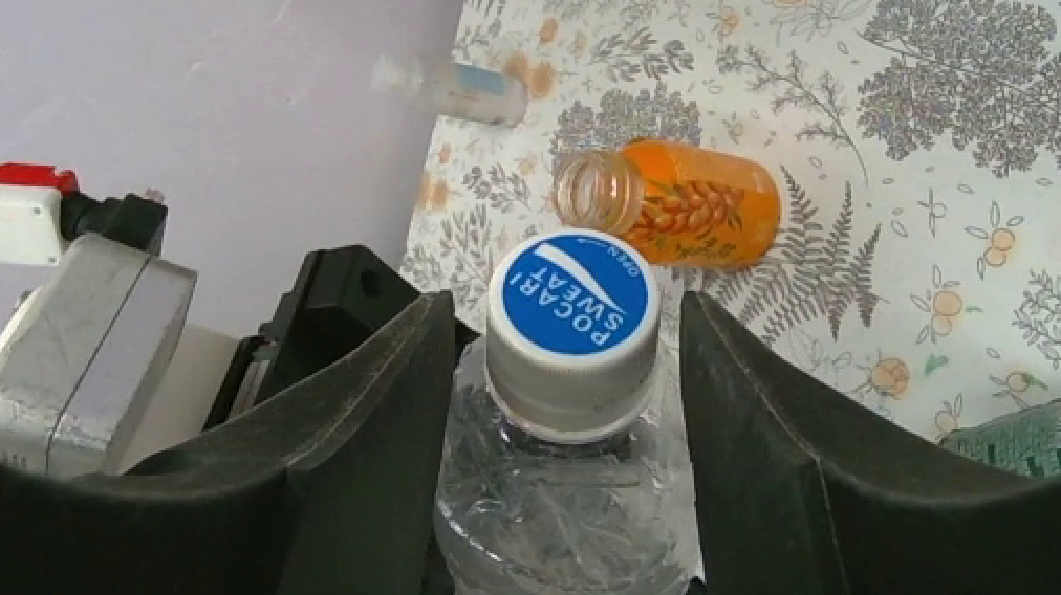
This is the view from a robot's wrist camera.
Would a depth camera at this viewpoint give the white cap near 575,298 a lesser depth reading than the labelled bottle near 439,84? yes
After rotating the image 180 degrees, would the white cap near 575,298 be shown lower than the labelled bottle near 439,84? no
